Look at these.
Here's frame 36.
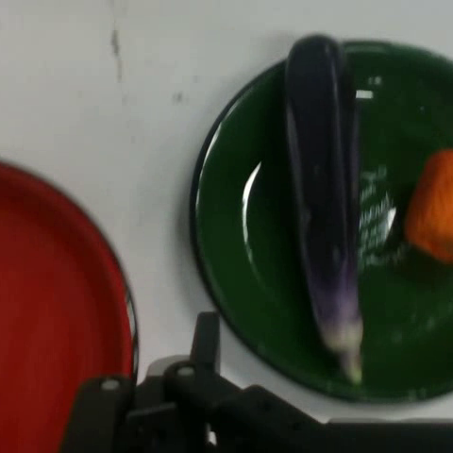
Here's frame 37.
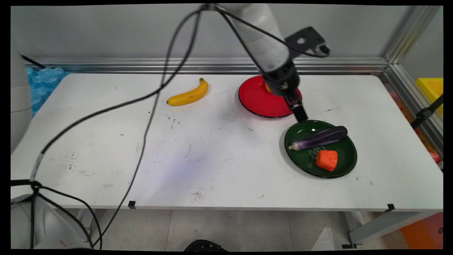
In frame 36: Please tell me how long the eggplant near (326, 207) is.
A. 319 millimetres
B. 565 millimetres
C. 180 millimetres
C
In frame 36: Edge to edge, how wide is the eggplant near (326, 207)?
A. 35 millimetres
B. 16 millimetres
A
